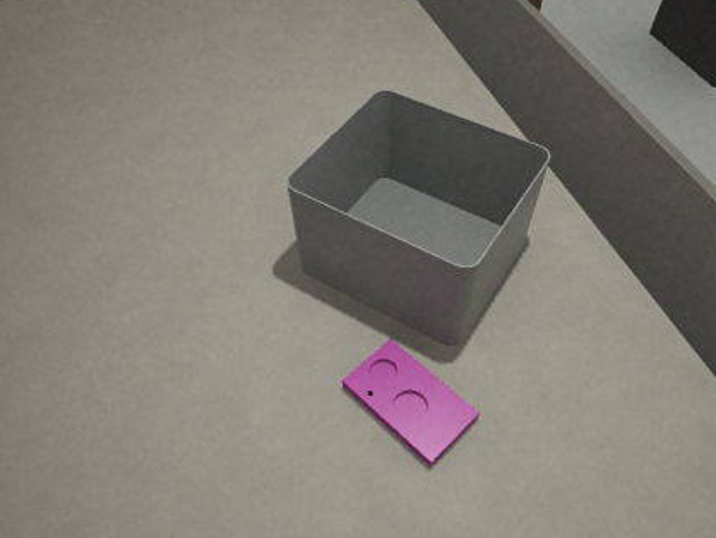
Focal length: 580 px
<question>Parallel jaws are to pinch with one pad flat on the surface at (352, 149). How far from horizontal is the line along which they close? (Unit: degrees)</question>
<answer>0</answer>
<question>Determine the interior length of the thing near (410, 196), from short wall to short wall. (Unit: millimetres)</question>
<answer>282</answer>
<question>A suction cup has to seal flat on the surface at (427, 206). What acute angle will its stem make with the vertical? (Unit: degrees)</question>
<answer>1</answer>
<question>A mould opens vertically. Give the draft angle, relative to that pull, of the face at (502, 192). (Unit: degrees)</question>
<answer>0</answer>
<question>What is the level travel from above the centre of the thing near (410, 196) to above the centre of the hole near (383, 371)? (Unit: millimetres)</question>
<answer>233</answer>
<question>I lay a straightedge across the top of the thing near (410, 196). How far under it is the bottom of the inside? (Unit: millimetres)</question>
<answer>178</answer>
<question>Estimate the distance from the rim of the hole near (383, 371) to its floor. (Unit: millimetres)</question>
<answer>8</answer>
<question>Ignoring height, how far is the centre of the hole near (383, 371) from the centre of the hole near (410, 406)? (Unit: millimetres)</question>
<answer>63</answer>
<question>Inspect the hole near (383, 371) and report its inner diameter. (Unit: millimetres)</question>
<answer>39</answer>
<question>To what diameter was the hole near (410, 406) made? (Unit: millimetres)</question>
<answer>47</answer>
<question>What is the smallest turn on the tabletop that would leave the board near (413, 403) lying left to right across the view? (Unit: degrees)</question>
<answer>46</answer>
